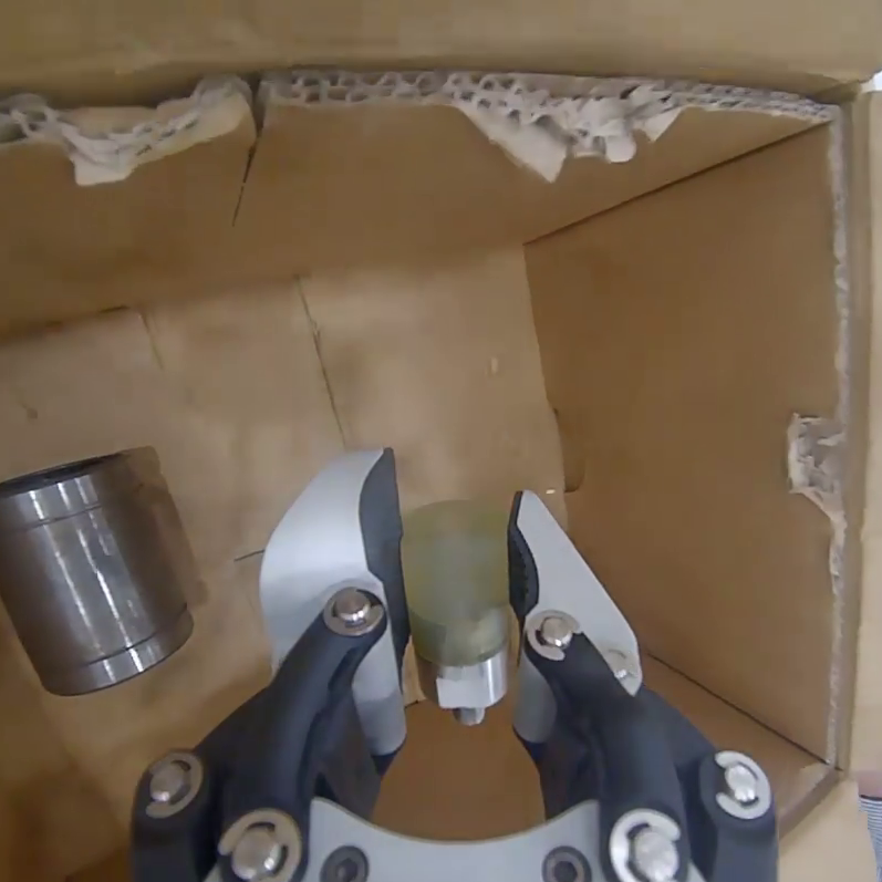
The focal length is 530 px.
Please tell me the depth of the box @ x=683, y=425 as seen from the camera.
The depth at the box @ x=683, y=425 is 0.211 m.

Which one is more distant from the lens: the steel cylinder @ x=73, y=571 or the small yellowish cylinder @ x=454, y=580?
Between the steel cylinder @ x=73, y=571 and the small yellowish cylinder @ x=454, y=580, the greater distance from the camera belongs to the steel cylinder.

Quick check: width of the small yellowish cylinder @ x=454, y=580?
A gripper closing on the small yellowish cylinder @ x=454, y=580 needs an opening of about 0.021 m.

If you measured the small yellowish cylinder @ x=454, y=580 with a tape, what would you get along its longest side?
The longest measurement of the small yellowish cylinder @ x=454, y=580 is around 0.047 m.

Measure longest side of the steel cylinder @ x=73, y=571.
The estimated length of the steel cylinder @ x=73, y=571 is 0.071 m.

